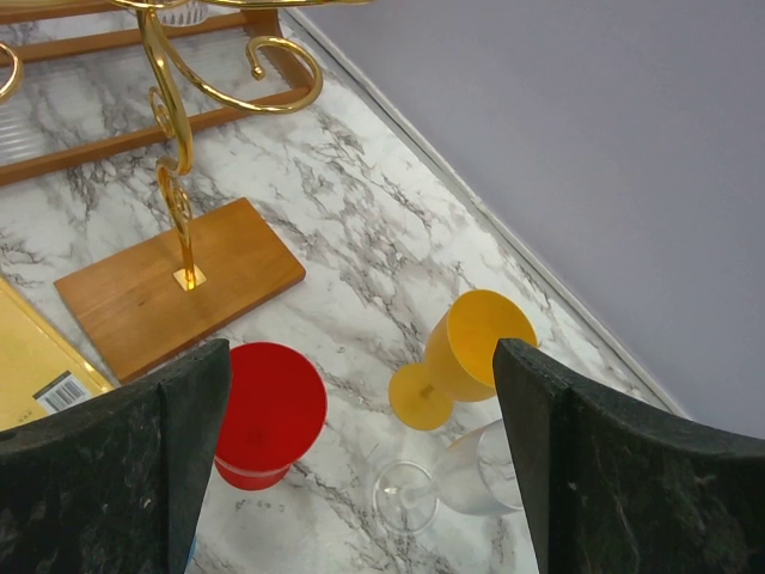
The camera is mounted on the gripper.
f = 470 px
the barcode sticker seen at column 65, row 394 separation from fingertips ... 37.8 centimetres.
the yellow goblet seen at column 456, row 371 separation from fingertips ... 23.2 centimetres.
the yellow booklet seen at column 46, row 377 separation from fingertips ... 38.9 centimetres.
